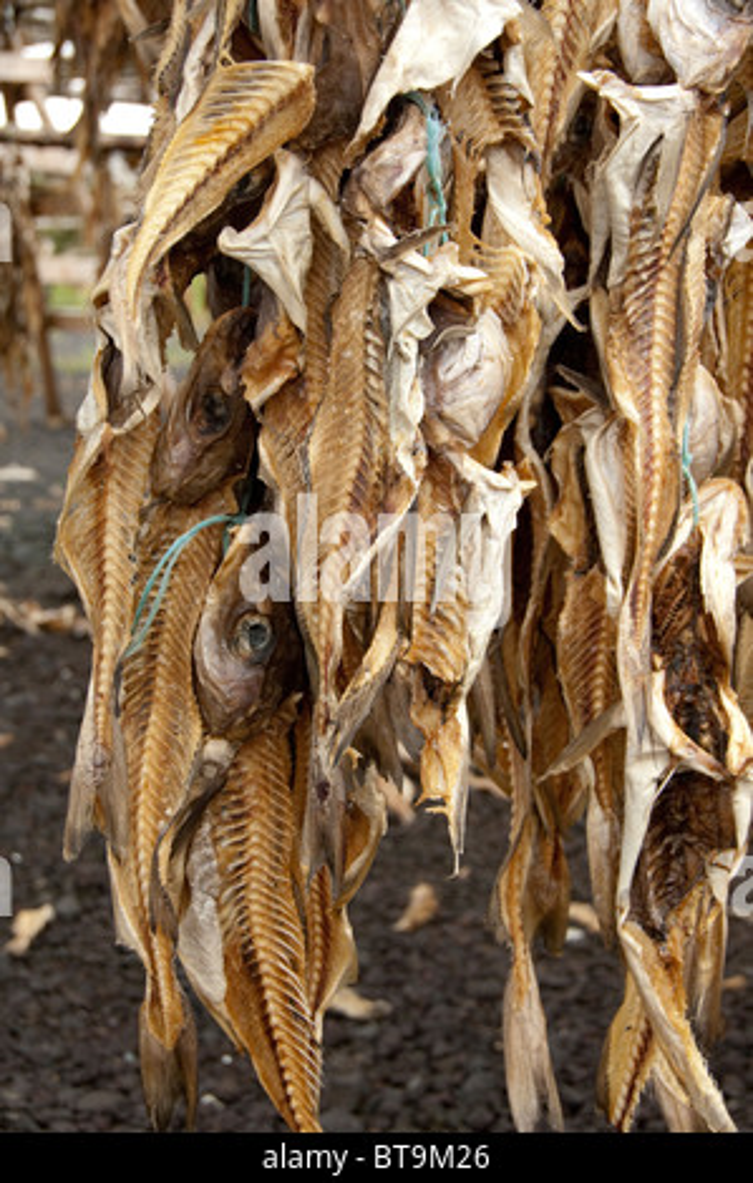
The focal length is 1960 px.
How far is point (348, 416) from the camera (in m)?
1.244
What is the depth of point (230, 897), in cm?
135.5
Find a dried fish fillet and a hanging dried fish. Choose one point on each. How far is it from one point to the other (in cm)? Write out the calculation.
Dried fish fillet: at (159, 784), depth ≈ 133.0 cm
Hanging dried fish: at (217, 154), depth ≈ 121.5 cm
Offset in the image plane ≈ 40.4 cm
Depth offset = 133.0 - 121.5 = 11.5 cm
Straight-line distance = √(offset in the image plane² + depth offset²) = √(40.4² + 11.5²) = 42.0 cm
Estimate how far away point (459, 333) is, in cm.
123.1
